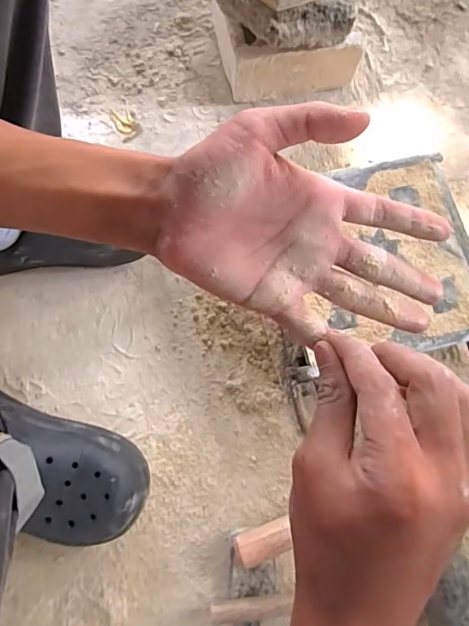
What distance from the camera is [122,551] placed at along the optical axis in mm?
606

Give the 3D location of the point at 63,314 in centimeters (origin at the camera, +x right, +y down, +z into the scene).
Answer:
(-23.2, -0.8, 62.8)

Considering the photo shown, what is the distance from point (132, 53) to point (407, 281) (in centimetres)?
65.2

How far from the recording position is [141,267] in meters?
0.649

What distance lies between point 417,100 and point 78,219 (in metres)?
0.662

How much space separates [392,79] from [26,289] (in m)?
0.658

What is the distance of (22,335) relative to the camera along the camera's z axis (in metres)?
0.616

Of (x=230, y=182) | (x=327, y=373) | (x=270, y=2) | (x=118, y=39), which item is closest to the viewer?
(x=230, y=182)

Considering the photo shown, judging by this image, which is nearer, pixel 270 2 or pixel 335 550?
pixel 335 550

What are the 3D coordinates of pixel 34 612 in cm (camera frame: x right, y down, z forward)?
(-22.9, 32.1, 59.6)

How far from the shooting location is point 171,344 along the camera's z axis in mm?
643

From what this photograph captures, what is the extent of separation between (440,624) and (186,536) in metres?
0.289

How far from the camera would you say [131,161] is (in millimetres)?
253

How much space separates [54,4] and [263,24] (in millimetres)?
403

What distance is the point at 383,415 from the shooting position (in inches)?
8.47

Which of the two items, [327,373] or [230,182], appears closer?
[230,182]

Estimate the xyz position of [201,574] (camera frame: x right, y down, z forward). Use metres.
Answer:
(-0.042, 0.289, 0.617)

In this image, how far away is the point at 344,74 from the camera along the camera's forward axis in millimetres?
670

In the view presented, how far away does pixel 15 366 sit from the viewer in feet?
2.008

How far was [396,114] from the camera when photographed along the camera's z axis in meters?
0.700

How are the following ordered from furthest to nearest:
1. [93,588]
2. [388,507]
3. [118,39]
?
[118,39] → [93,588] → [388,507]

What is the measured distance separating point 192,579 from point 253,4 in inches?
28.17
